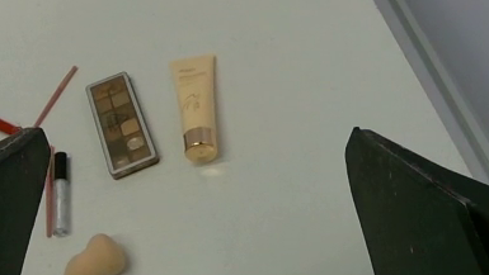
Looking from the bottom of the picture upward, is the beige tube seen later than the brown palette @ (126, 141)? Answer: yes
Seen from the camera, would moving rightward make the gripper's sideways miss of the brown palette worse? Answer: yes
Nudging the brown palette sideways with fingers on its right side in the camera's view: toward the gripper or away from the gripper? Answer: away from the gripper
